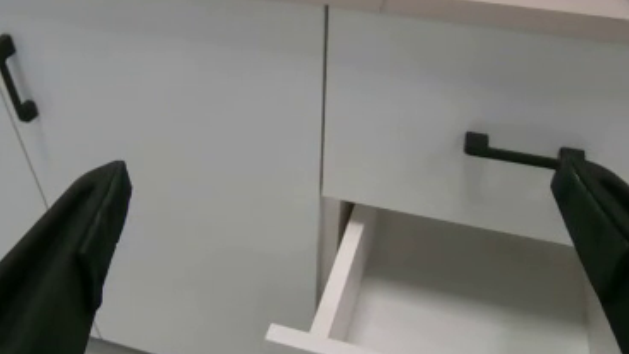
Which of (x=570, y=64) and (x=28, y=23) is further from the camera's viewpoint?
(x=28, y=23)

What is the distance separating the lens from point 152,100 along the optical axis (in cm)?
58.5

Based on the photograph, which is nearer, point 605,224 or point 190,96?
point 605,224

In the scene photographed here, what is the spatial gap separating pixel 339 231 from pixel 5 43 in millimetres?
405

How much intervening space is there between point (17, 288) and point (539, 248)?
2.566 ft

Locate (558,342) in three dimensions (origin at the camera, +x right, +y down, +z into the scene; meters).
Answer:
(0.292, 0.199, 0.665)

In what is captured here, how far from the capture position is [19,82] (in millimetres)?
621

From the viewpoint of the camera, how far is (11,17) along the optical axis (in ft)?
1.882

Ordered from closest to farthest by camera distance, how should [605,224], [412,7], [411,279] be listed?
1. [605,224]
2. [412,7]
3. [411,279]

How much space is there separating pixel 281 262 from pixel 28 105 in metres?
0.338

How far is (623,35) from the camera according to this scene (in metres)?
0.415

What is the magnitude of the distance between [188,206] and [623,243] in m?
0.597

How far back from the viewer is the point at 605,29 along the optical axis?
41.6 cm

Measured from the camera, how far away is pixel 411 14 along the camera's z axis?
447 mm

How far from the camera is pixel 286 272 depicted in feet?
2.259

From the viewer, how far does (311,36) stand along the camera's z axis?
496 millimetres

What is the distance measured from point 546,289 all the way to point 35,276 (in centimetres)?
73.5

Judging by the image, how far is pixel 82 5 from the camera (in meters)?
0.541

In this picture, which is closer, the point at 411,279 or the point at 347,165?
the point at 347,165

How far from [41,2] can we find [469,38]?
0.403 m

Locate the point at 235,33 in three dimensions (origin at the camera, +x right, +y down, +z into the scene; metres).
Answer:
(-0.072, -0.129, 0.514)

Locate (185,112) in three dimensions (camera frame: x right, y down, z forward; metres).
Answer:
(-0.133, -0.066, 0.583)

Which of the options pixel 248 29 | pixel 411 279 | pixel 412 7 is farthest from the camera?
pixel 411 279
